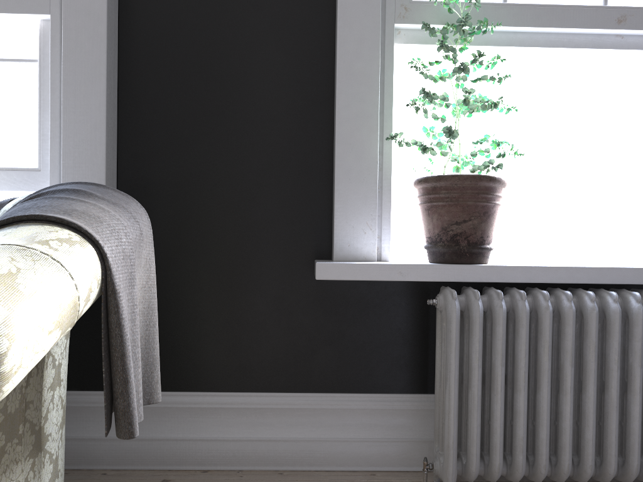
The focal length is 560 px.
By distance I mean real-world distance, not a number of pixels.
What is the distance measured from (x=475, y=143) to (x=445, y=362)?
89 cm

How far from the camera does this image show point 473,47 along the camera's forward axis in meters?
2.39

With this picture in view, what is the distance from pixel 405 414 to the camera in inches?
95.8

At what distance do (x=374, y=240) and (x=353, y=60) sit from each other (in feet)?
2.43

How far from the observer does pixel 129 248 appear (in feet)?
3.95

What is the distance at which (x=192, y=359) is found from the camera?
95.5 inches

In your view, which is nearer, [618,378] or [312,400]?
[618,378]

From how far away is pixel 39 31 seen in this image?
233 centimetres

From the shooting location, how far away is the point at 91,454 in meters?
2.38

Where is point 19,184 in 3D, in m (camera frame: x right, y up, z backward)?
(-1.27, 0.28, -2.33)

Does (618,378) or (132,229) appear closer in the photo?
(132,229)

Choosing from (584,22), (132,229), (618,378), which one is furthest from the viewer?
(584,22)

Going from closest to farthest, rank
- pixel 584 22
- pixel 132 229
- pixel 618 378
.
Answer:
1. pixel 132 229
2. pixel 618 378
3. pixel 584 22

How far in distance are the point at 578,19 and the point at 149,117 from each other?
6.10 feet

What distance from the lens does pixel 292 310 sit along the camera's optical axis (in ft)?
7.98

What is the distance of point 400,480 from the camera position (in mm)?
2322

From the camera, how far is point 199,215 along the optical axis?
2.41 meters

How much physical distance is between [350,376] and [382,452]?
0.35 m

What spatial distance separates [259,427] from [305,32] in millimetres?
1723

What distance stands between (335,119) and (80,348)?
1.47m

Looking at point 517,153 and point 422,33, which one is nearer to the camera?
point 517,153

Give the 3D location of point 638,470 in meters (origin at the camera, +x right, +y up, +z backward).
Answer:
(1.19, -0.82, -2.09)

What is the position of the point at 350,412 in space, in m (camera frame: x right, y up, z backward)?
(0.12, -0.70, -2.43)
